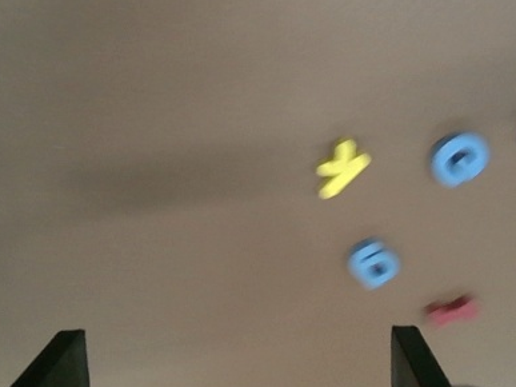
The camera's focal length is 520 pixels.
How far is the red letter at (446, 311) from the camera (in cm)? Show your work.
True size: about 3.6 cm
Edge pixels: (426, 317), (476, 304)
Apparent size = sqrt((476 - 426)^2 + (317 - 304)^2) = 52 px
Depth = focal length * true size / apparent size = 520 * 3.6 / 52 = 36.0 cm
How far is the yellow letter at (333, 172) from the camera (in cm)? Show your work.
True size: about 3.3 cm
Edge pixels: (319, 187), (356, 149)
Apparent size = sqrt((356 - 319)^2 + (187 - 149)^2) = 53 px
Depth = focal length * true size / apparent size = 520 * 3.3 / 53 = 32.4 cm
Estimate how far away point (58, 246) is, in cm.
32.4
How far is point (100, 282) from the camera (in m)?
0.337
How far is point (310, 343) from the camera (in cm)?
37.0
